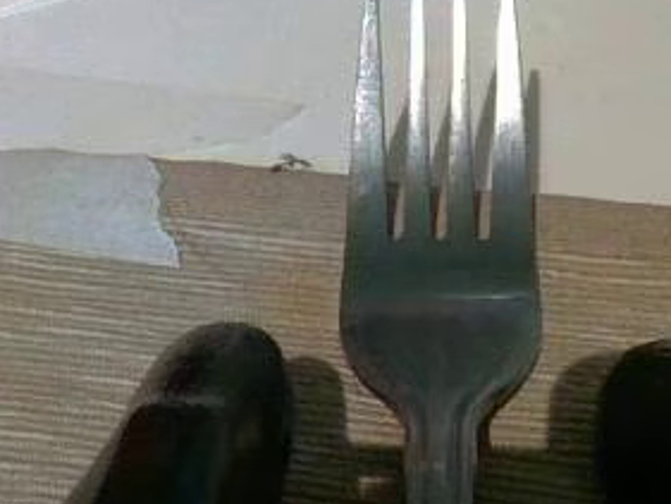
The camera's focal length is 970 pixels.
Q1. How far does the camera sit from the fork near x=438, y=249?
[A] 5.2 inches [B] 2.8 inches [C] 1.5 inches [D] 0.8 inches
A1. A

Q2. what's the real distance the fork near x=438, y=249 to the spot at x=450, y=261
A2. 0.1 inches

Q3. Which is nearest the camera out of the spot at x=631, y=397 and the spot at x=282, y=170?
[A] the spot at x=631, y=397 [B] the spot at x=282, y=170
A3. A

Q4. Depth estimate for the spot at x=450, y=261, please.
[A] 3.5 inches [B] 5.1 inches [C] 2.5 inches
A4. B

